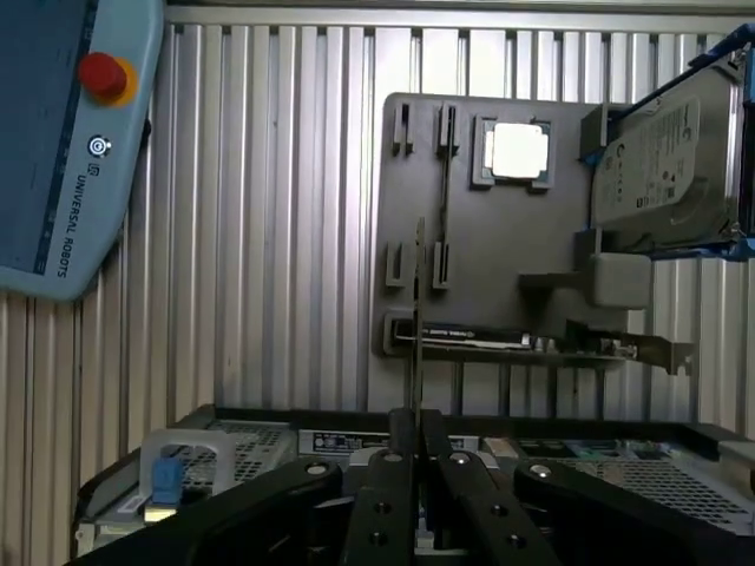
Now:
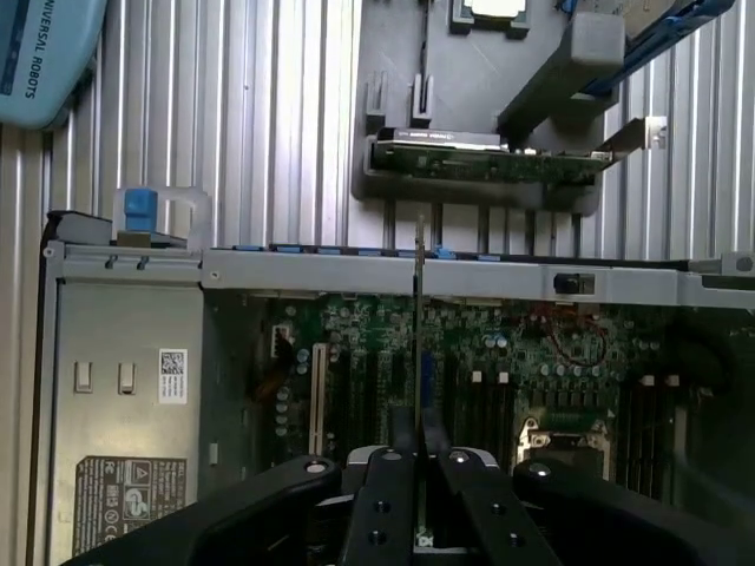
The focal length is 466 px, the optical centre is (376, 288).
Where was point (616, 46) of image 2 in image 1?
[640, 294]
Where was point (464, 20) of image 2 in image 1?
[484, 182]
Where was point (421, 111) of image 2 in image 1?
[441, 280]
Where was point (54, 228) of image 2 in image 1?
[84, 506]
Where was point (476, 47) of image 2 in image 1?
[496, 202]
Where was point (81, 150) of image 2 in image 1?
[109, 311]
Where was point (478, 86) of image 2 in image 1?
[499, 244]
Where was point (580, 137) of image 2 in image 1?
hidden
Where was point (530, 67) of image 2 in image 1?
[553, 223]
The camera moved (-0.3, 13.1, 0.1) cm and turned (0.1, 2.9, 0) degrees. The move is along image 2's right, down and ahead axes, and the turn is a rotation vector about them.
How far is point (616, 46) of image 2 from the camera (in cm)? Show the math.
Same point in image 1: (640, 294)
Lens distortion: small
Without the rotation = (640, 294) rotated by (-0.1, -2.9, 0) degrees = (610, 295)
Shift in y = 295 - 46 = 249 px
Pixels from centre = 295 - 288 = 7 px
Depth = (focal length * move down - pixels from centre * move ahead) / shift = (466 * 13.1 - 7 * 0.1) / 249 = (6104.6 - 0.7) / 249 = 6103.9 / 249 = 24.5 cm
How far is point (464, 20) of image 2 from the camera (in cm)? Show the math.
Same point in image 1: (484, 182)
Lens distortion: small
Without the rotation = (484, 182) rotated by (-0.1, -2.9, 0) degrees = (459, 184)
Shift in y = 184 - 20 = 164 px
Pixels from centre = 184 - 288 = -104 px
Depth = (focal length * move down - pixels from centre * move ahead) / shift = (466 * 13.1 - (-104) * 0.1) / 164 = (6104.6 - (-10.4)) / 164 = 6115 / 164 = 37.3 cm
